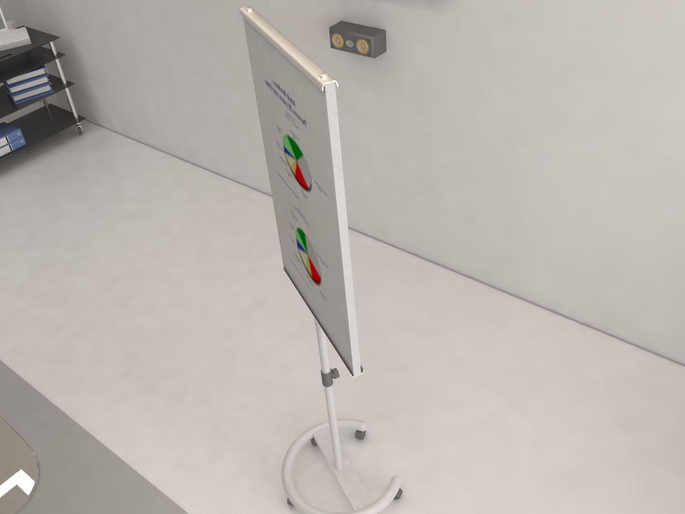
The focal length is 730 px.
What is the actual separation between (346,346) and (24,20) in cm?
513

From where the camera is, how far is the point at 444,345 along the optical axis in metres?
3.95

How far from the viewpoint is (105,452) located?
11.6ft

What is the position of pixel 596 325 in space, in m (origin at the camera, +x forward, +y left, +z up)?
(3.95, -1.37, -0.37)

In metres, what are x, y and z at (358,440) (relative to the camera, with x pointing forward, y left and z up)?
(3.50, -0.08, -0.88)

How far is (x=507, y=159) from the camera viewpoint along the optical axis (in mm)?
3734

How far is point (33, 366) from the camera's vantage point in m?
4.06

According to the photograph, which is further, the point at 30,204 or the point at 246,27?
the point at 30,204

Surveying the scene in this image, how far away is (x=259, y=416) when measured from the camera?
3663mm

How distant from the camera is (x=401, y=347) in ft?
13.0

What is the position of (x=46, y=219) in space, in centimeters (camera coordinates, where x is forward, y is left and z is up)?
(524, 216, 27)

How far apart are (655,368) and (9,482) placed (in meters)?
3.01

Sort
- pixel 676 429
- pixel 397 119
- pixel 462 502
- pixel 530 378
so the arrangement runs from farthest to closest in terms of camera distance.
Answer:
pixel 397 119
pixel 530 378
pixel 676 429
pixel 462 502

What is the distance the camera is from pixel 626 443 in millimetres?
3378

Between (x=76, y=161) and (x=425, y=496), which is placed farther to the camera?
(x=76, y=161)

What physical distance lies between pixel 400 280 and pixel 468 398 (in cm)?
98

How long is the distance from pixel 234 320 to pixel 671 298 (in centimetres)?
233

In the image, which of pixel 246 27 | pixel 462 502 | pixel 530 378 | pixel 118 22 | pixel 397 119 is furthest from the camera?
pixel 118 22

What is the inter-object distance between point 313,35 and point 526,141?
139 centimetres

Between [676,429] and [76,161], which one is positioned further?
[76,161]

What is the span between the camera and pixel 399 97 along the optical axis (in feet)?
13.0

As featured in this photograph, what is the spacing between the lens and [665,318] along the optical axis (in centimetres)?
364

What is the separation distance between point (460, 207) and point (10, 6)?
4.30m
